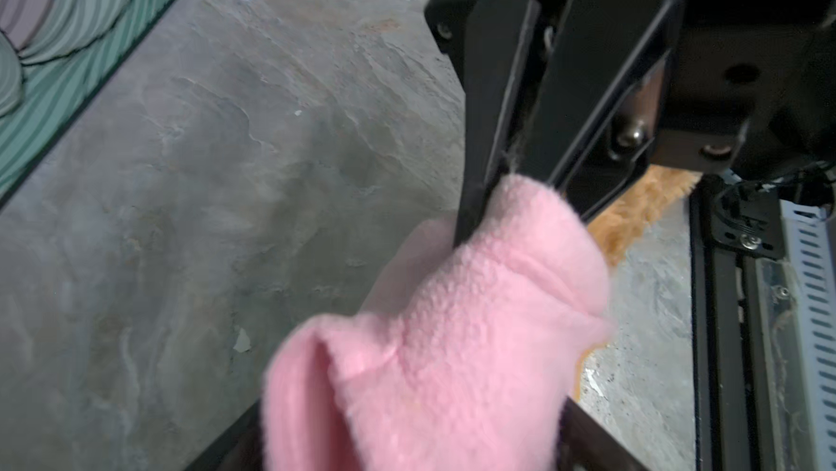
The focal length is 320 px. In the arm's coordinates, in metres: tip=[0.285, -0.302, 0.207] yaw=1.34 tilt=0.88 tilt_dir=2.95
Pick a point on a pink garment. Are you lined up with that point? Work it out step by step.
Pink garment: at (413, 403)
Going straight down, the gripper lands at: (411, 410)
Offset right in the image: about 0.002 m
Offset up in the image: about 0.005 m
Image right, in the arm's axes = (cos(yaw), sin(yaw)) = (cos(1.34), sin(1.34)) = (0.229, 0.973)
Image up, in the arm's axes = (-sin(yaw), cos(yaw)) = (-0.973, 0.229)
Move = offset right * image right + offset up * image up = 0.002 * (0.229, 0.973) + 0.005 * (-0.973, 0.229) = (-0.004, 0.003) m
Goal = tip + move = (0.285, -0.302) + (-0.004, 0.003) = (0.281, -0.299) m
Distance to move = sqrt((-0.004)^2 + 0.003^2) = 0.005 m
Lined up (within 0.02 m)? 0.005 < 0.02, so yes
